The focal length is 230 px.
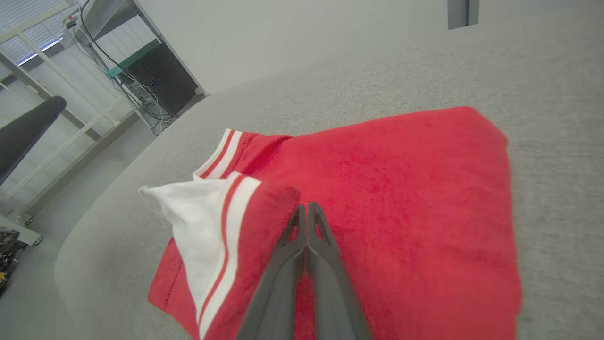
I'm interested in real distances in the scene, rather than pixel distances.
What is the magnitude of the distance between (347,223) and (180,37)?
3.569ft

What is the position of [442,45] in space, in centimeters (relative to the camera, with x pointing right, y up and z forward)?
(14.7, 14.9, 23.5)

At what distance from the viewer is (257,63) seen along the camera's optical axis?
82.4 centimetres

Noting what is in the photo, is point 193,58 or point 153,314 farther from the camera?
point 193,58

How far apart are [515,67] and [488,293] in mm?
184

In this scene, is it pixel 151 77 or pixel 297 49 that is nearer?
pixel 297 49

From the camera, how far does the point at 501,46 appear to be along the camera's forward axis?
0.192m

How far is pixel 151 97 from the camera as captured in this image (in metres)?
1.823

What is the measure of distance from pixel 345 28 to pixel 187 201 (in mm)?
686

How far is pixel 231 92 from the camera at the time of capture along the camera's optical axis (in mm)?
487

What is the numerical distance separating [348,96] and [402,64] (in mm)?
66

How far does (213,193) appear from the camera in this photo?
0.342ft

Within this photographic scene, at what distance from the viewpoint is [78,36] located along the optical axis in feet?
4.441

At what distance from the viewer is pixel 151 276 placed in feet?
0.681

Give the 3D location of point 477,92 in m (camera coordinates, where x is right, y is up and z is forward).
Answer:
(0.130, 0.071, 0.166)

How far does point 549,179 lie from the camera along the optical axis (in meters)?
0.111

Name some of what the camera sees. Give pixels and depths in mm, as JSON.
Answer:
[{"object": "dark box", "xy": [161, 80], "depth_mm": 1858}]

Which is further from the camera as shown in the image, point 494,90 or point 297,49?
point 297,49
